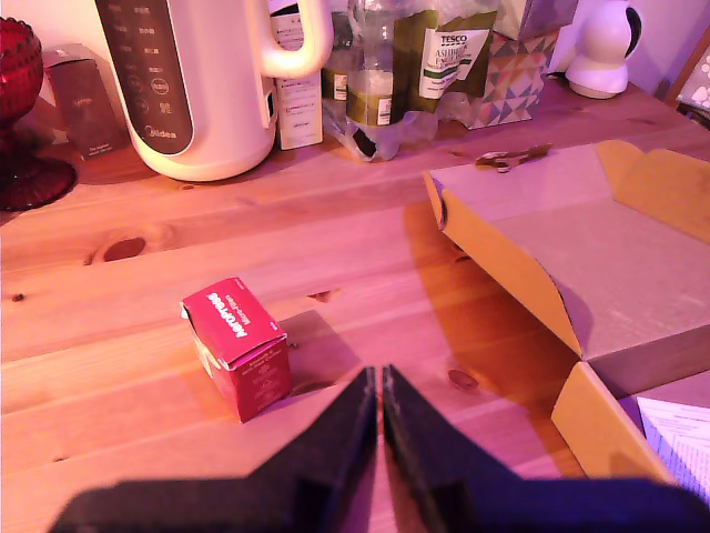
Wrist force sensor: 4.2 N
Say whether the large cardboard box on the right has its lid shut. No, it's open
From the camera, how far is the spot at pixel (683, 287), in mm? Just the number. 388
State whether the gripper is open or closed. Closed
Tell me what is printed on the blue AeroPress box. The AeroPress box is red, not blue, and it says "AeroPress Micro-Filters".
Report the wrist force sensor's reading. 4.2 N
